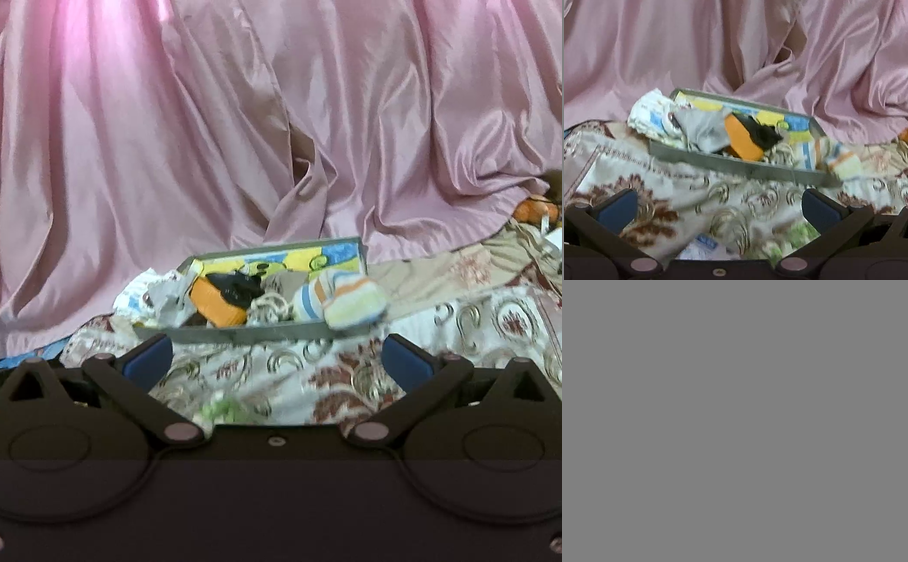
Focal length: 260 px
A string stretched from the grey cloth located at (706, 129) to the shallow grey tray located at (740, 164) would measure 7.5 cm.
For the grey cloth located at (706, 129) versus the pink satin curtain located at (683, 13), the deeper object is the pink satin curtain.
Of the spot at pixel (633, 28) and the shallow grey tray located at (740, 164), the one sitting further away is the spot at pixel (633, 28).
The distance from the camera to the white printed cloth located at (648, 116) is 39.6 cm.
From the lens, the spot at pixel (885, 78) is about 70.4 cm away.
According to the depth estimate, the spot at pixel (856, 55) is 66.9 cm from the camera.
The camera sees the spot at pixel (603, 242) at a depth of 6.6 cm.
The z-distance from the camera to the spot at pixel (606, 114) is 44.8 cm.
